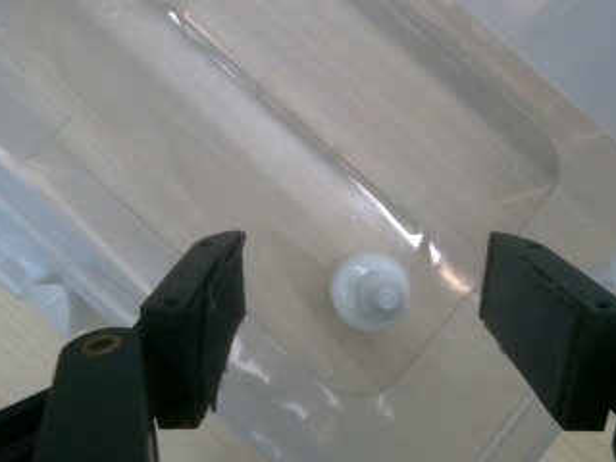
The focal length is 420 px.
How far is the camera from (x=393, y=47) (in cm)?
22.4

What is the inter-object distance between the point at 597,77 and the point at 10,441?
28.7cm

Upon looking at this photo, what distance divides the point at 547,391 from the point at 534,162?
0.179 m

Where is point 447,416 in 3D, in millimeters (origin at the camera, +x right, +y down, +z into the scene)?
(72, 95, 211)

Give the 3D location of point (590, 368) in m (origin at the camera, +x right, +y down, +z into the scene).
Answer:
(0.047, 0.023, 0.068)

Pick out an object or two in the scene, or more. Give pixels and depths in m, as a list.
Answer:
- small white cap [372, 291]: 0.214 m

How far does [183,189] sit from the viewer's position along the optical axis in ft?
0.711

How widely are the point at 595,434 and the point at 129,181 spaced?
275 millimetres

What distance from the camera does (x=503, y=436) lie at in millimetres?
210

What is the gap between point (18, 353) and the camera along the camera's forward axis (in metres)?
0.210

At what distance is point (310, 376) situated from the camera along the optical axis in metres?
0.211

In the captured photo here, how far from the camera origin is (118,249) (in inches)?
8.43

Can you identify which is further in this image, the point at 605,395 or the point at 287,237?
the point at 287,237

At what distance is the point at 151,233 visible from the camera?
0.705 ft

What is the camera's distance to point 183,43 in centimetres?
22.2

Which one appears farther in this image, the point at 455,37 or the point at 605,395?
the point at 455,37

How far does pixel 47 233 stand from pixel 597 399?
0.138m
